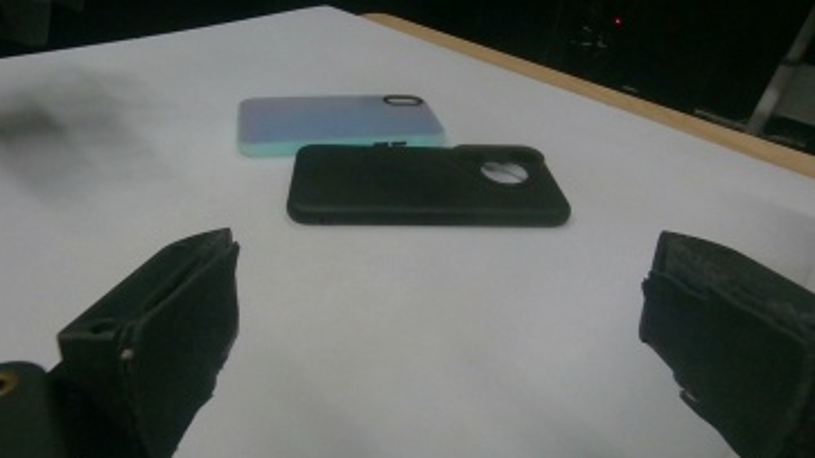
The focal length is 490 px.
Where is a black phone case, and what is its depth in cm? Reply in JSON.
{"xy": [360, 183], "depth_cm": 29.3}
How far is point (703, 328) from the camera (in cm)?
7.6
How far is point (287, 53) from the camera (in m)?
0.49
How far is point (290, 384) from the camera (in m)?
0.19
